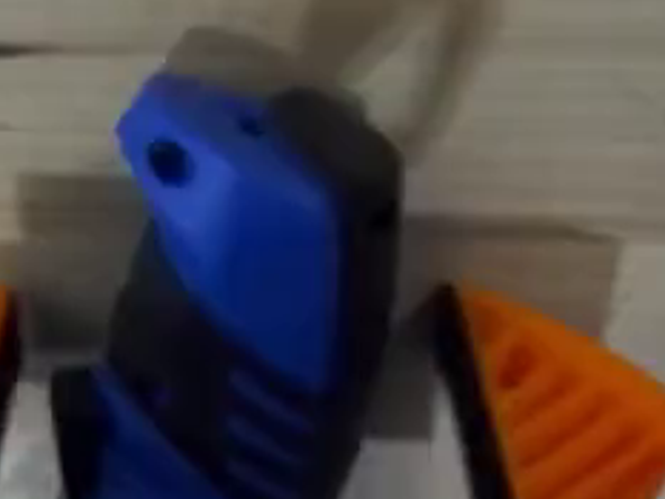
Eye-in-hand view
Looking at this photo, what's the depth of the spot at pixel (346, 360) in centimetres? Answer: ~18.1 centimeters
Looking at this photo, what's the depth of the spot at pixel (321, 198) in centimetres? Answer: ~17.1 centimeters
Looking at this photo, what's the depth of the screwdriver at (215, 406) in centimetres? Answer: ~17.9 centimeters
Looking at this photo, what's the depth of the spot at pixel (269, 223) in centimetres? Answer: ~17.0 centimeters
Looking at this photo, what's the depth of the spot at pixel (318, 451) in centimetres? Answer: ~17.7 centimeters
Looking at this photo, what's the depth of the spot at pixel (343, 201) in centimetres? Answer: ~17.2 centimeters
Can you measure the spot at pixel (269, 223) to the screwdriver at (215, 406) in centimetres? Answer: ~3.4 centimeters
Find the depth of the spot at pixel (386, 423). Use centimetres. Answer: ~21.7 centimeters
